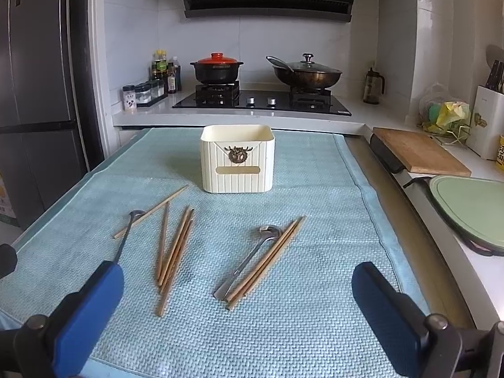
Is it the cream ribbed holder box or the grey fridge that's farther from the camera?
Answer:
the grey fridge
Camera-to-red-lidded pot range?
Answer:
47.2 inches
How broad is the cream ribbed holder box?
Answer:
6.3 inches
Guess how far the wok at x=302, y=75 is from the lens.
Answer:
43.2 inches
